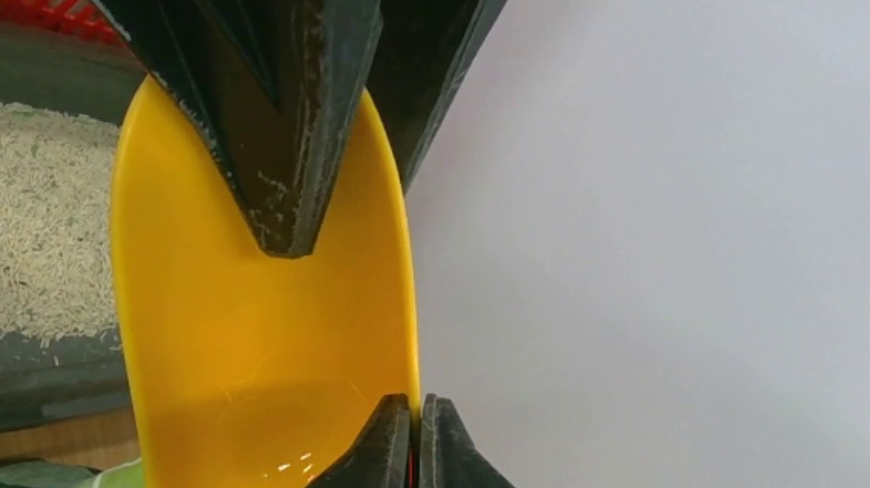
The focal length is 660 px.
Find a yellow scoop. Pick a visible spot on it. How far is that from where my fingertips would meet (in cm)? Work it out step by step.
Where the fingertips would meet: at (385, 417), depth ~ 14.9 cm
Yellow scoop: at (271, 341), depth ~ 15.5 cm
Ahead = object depth - fingertip depth = 15.5 - 14.9 = 0.6 cm
Right of the fingertips ~ -2.7 cm
Down from the fingertips ~ -1.7 cm
Straight-line distance = sqrt(ahead**2 + right**2 + down**2) = sqrt(0.6**2 + (-2.7)**2 + (-1.7)**2) = 3.2 cm
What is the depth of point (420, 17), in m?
0.120
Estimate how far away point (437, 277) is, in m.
0.628
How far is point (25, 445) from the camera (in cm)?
43.9
